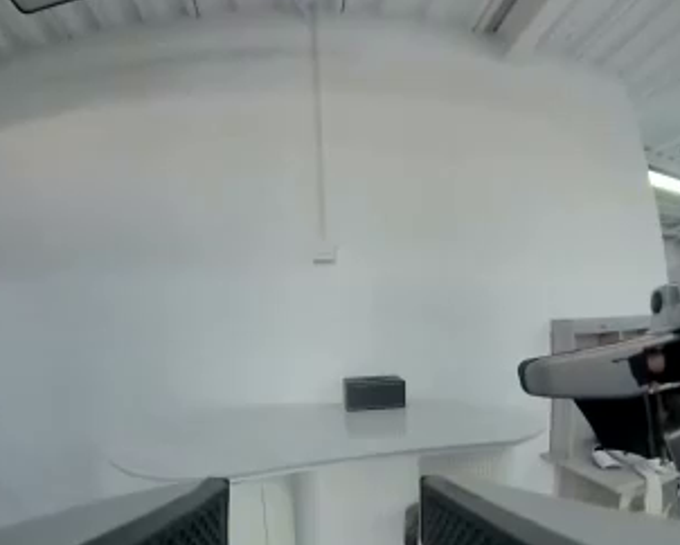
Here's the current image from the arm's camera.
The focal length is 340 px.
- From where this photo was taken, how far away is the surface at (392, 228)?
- Approximately 1.399 meters.
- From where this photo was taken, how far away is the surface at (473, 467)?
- Approximately 0.819 meters.
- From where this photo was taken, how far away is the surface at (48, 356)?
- Approximately 1.123 meters.
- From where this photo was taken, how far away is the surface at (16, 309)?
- Approximately 1.138 meters.
